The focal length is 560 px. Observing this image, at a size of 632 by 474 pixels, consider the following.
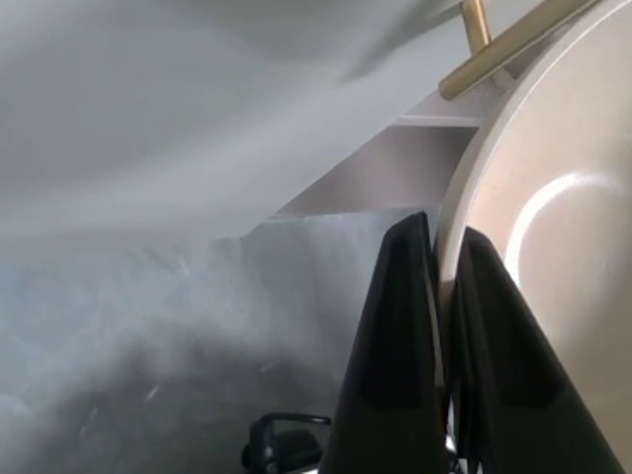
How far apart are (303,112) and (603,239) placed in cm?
16.5

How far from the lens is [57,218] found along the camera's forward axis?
415mm

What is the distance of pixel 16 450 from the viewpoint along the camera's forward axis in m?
0.645

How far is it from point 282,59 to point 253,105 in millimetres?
42

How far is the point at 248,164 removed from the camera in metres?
0.367

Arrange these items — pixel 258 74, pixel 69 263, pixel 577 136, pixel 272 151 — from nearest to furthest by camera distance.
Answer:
pixel 577 136 → pixel 258 74 → pixel 272 151 → pixel 69 263

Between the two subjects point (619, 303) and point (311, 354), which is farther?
point (311, 354)

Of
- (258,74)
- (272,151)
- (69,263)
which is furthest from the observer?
(69,263)

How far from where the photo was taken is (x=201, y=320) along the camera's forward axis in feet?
2.450

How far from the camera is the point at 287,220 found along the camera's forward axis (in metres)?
0.804

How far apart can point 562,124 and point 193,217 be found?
384 mm

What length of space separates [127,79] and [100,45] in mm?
26

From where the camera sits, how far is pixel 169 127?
0.277 metres

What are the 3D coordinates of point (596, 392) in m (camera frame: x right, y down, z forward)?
(0.088, 0.049, 0.167)

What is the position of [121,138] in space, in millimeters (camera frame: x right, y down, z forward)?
(-89, -45, 279)

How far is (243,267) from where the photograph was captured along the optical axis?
0.779 m

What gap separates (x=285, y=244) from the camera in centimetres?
80.4

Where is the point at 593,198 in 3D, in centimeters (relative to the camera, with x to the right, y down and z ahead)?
(8.8, -1.3, 17.3)

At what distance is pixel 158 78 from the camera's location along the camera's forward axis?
0.224m

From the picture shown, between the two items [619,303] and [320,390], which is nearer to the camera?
[619,303]

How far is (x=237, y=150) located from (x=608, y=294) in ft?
0.723

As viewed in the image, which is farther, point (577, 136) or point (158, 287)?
point (158, 287)

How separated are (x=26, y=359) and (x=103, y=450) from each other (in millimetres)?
133
